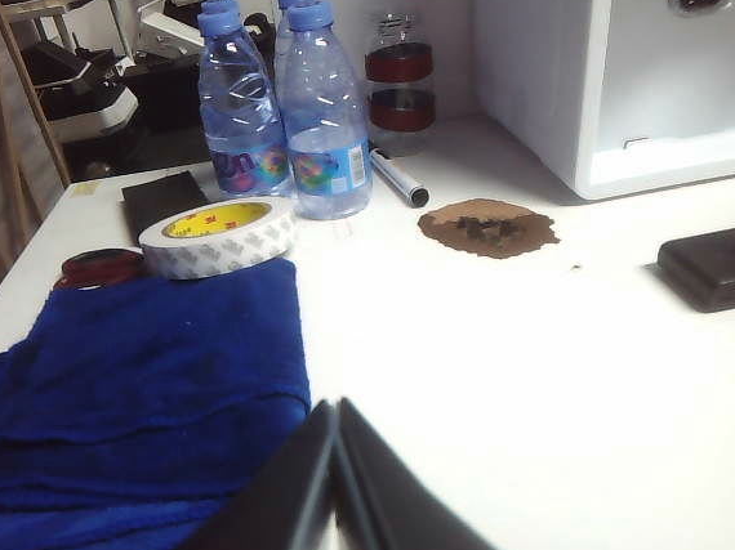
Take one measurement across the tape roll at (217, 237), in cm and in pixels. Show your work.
Actual size ≈ 11.2 cm
Opposite edges: (146, 258), (295, 218)
Size in the image = sqrt((295 - 146)^2 + (258 - 218)^2) = 154 px
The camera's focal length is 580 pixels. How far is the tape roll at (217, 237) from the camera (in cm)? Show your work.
Depth = focal length * actual size / size in the image = 580 * 11.2 / 154 = 42.2 cm
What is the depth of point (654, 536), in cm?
23.4
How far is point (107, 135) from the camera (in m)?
2.230
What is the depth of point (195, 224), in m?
0.462
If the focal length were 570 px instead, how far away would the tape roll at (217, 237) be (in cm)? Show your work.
Depth = focal length * actual size / size in the image = 570 * 11.2 / 154 = 41.5 cm
